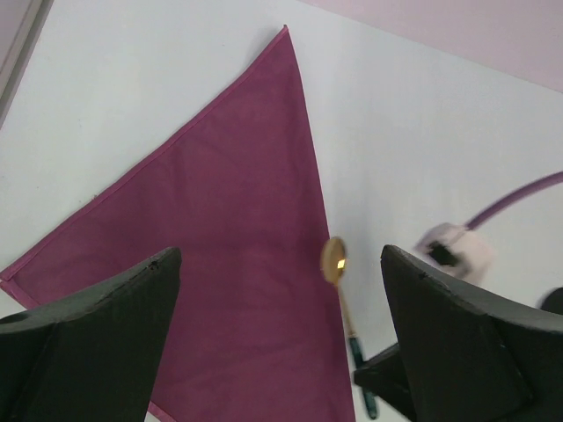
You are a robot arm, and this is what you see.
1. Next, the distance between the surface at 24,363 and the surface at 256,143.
394 millimetres.
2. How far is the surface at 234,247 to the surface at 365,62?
360 millimetres.
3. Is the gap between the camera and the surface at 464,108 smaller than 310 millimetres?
No.
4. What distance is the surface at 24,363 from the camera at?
60 millimetres.
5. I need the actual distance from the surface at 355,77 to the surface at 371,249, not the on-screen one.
263 millimetres.
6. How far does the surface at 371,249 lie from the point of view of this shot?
448 millimetres.
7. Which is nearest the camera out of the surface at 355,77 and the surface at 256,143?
The surface at 256,143.
